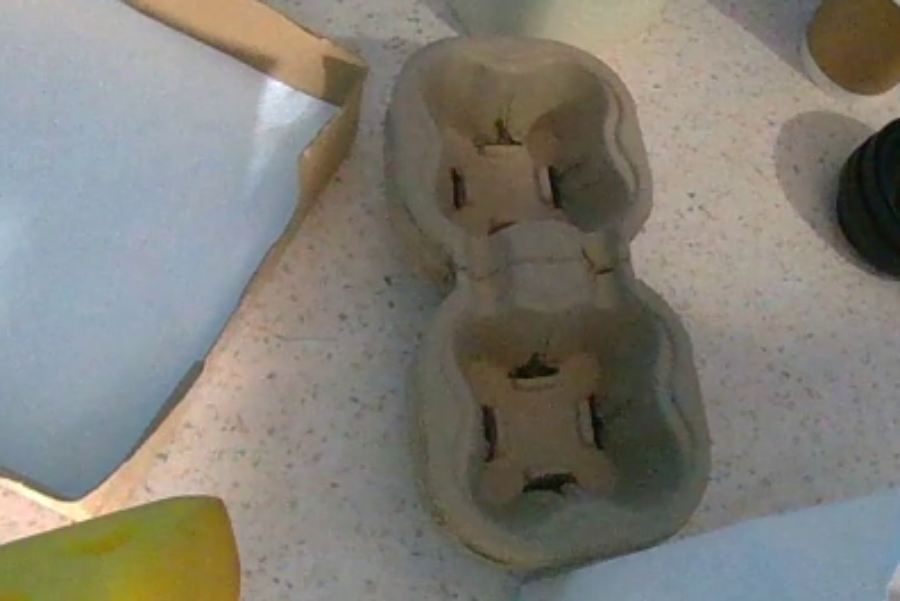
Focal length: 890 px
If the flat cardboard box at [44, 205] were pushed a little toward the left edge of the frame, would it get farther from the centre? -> yes
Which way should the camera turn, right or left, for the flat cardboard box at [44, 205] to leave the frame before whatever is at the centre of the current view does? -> right
